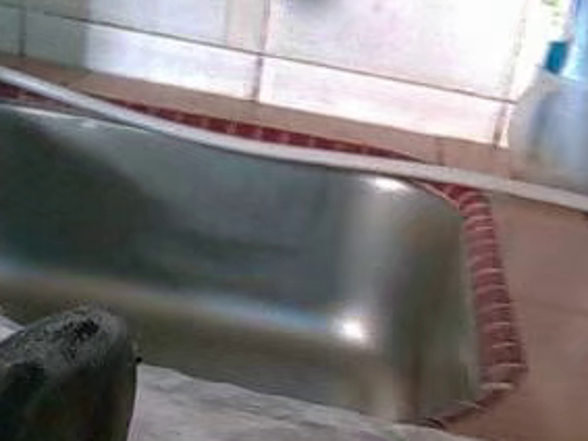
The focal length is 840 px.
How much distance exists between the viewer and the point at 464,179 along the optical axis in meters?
0.55

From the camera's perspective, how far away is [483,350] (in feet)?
1.20

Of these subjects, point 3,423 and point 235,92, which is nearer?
point 3,423

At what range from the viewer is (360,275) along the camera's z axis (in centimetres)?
59.5

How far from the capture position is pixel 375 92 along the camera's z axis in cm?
64.9

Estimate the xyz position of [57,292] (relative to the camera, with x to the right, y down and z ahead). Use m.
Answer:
(-0.175, 0.054, 0.625)

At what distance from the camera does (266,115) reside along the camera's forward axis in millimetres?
635

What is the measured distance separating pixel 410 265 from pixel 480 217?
0.07 m

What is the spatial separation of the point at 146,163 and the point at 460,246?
0.24 meters

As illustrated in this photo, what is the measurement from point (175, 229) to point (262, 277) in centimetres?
7.2

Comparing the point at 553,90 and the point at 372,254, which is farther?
the point at 372,254

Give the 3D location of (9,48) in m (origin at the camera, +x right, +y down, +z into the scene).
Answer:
(-0.223, -0.133, 0.678)

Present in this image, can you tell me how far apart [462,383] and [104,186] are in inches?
13.02

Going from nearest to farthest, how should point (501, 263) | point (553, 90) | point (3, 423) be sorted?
point (3, 423)
point (501, 263)
point (553, 90)

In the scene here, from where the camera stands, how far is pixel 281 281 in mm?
616

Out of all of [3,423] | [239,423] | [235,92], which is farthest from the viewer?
[235,92]

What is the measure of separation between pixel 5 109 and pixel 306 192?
0.22 m

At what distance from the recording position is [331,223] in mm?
593

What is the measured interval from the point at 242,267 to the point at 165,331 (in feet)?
0.24

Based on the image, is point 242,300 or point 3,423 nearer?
point 3,423

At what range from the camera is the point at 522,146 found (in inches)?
21.37

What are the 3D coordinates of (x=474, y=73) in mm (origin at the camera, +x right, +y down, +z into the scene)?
(135, -109, 633)

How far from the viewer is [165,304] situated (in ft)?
2.05
